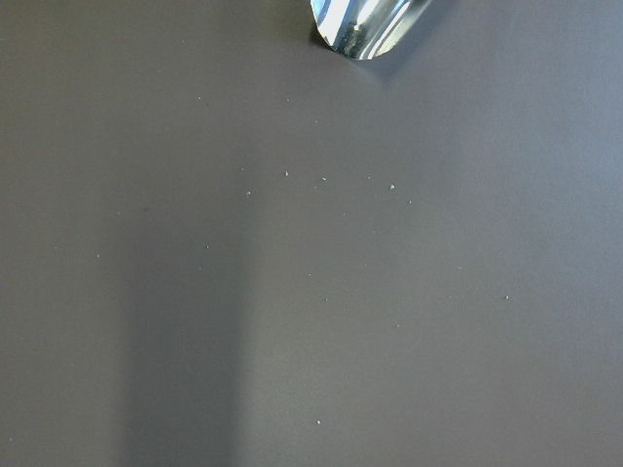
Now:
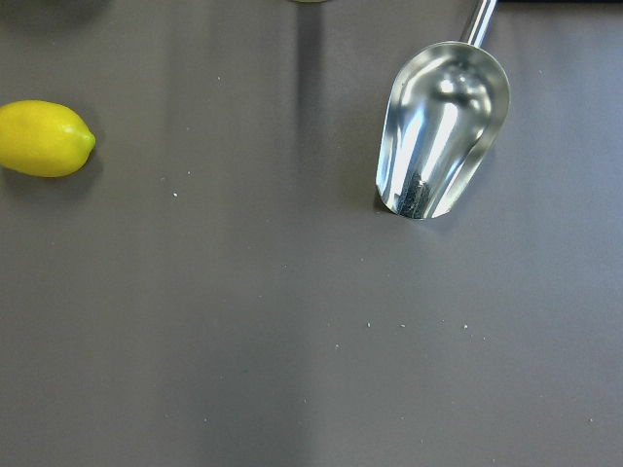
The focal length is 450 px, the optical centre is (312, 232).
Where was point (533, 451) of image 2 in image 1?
[441, 321]
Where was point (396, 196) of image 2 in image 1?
[335, 30]
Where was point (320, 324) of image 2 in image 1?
[233, 168]
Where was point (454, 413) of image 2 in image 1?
[365, 276]
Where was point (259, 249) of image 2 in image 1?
[170, 75]
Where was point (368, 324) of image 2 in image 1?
[285, 173]
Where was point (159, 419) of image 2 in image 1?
[47, 251]
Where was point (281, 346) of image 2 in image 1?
[187, 188]
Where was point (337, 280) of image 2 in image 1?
[257, 121]
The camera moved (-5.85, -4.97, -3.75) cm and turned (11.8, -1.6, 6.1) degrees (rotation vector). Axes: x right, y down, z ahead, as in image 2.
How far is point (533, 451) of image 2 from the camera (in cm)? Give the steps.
Same point in image 1: (441, 321)
Lens distortion: small
Corrected for the turn = (441, 321) rotated by (-11.8, 1.6, -6.1) degrees = (478, 408)
Parallax in x = 478 − 533 = -55 px
Pixels from centre = 478 − 312 = 166 px
Depth = (focal length × move right − pixels from centre × move ahead) ÷ parallax = (450 × (-5.85) − 166 × (-3.75)) ÷ (-55) = (-2632.5 − (-622.5)) ÷ (-55) = -2010 ÷ (-55) = 36.5 cm
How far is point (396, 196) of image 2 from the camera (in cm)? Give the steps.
Same point in image 1: (335, 30)
Lens distortion: small
Corrected for the turn = (335, 30) rotated by (-11.8, 1.6, -6.1) degrees = (330, 131)
Parallax in x = 330 − 396 = -66 px
Pixels from centre = 330 − 312 = 18 px
Depth = (focal length × move right − pixels from centre × move ahead) ÷ parallax = (450 × (-5.85) − 18 × (-3.75)) ÷ (-66) = (-2632.5 − (-67.5)) ÷ (-66) = -2565 ÷ (-66) = 38.9 cm
